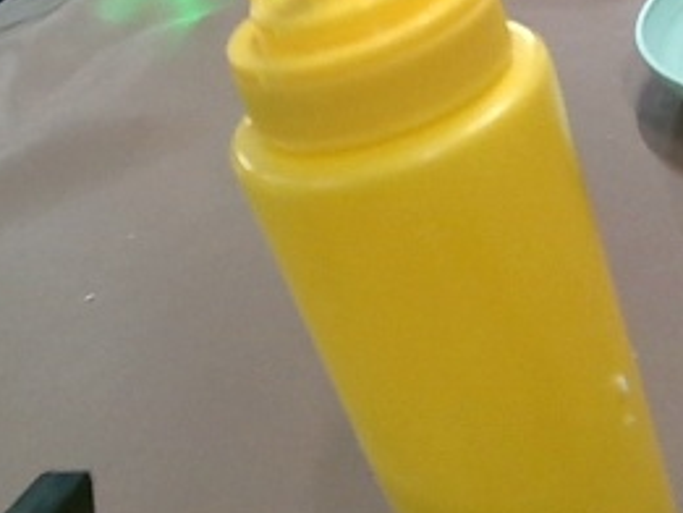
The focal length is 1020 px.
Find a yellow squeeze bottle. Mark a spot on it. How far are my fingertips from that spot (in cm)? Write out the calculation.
Where the fingertips would meet: at (400, 501), depth ≈ 16.4 cm
Yellow squeeze bottle: at (404, 160), depth ≈ 12.4 cm
Ahead = object depth - fingertip depth = 12.4 - 16.4 = -4.0 cm
Right of the fingertips ≈ 0.3 cm
Down from the fingertips ≈ -5.6 cm
Total distance = sqrt(ahead^2 + right^2 + down^2) = sqrt((-4.0)^2 + 0.3^2 + (-5.6)^2) = 6.9 cm
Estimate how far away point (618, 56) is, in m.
0.470
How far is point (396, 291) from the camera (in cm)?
13.2
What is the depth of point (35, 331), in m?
0.399
